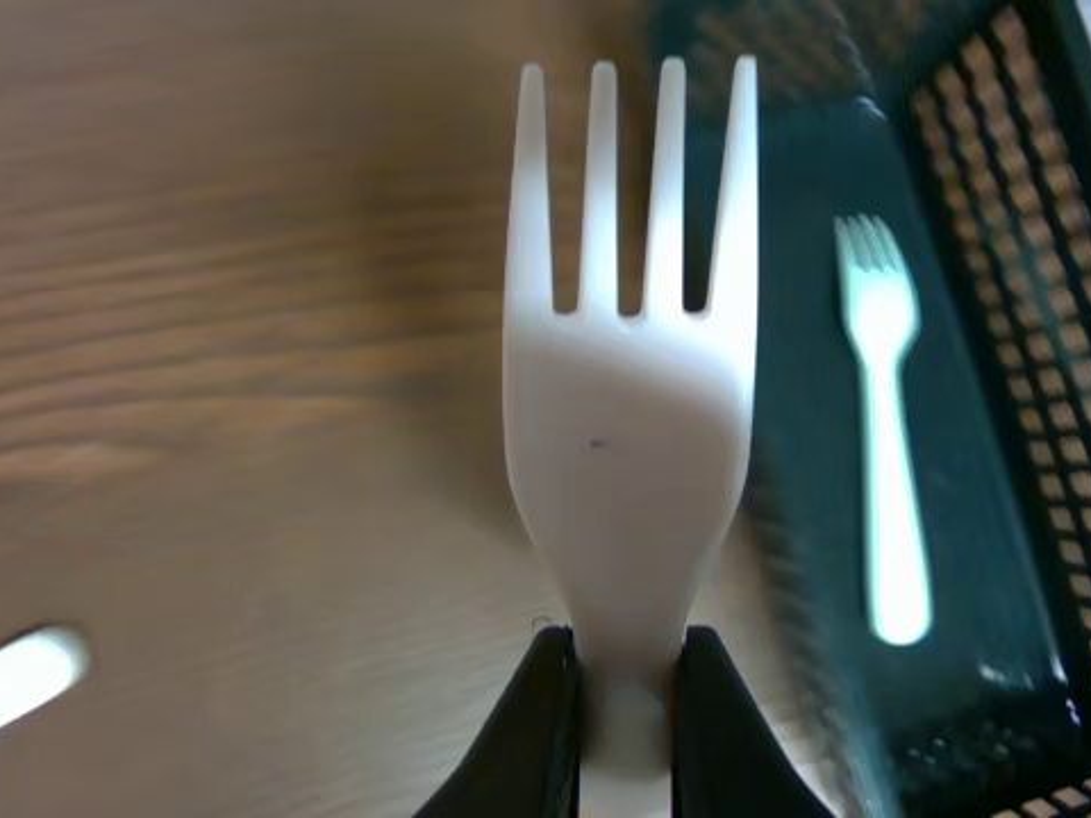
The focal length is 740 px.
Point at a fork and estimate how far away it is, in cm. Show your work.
Location: (880, 305)
Opposite edges: (872, 218), (911, 643)
Span in the image = sqrt((911 - 872)^2 + (643 - 218)^2) = 427 px
Real span ≈ 16.1 cm
Depth = focal length * real span / span in the image = 740 * 16.1 / 427 = 27.9 cm
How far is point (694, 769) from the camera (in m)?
0.06
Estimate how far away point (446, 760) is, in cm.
25.4
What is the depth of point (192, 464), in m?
0.26
